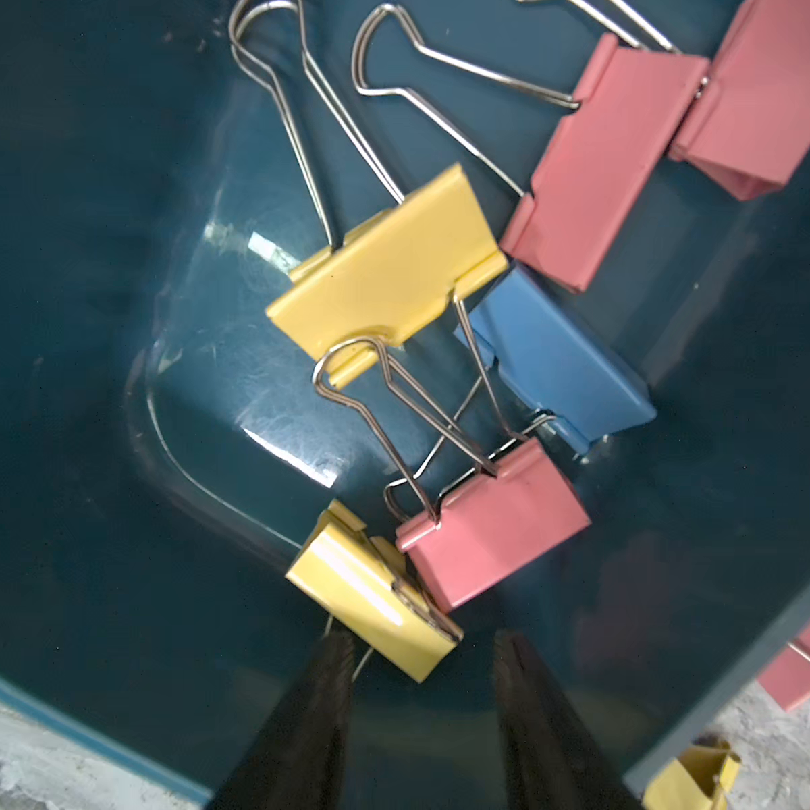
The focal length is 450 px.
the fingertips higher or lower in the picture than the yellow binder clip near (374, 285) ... lower
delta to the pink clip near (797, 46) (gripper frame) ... 7.8 cm right; 10.8 cm up; 5.5 cm forward
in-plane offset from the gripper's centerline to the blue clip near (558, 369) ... 3.3 cm right; 4.1 cm up
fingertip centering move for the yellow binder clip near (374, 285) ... 1.3 cm left; 6.4 cm up
